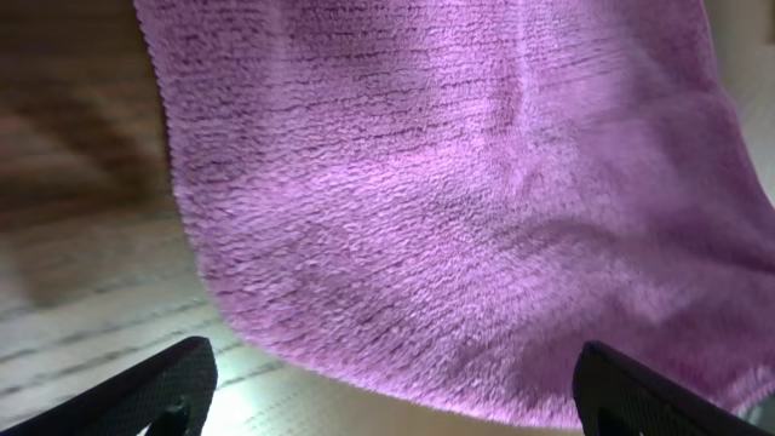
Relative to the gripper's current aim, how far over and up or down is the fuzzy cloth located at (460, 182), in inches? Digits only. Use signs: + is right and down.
(1.3, -0.3)

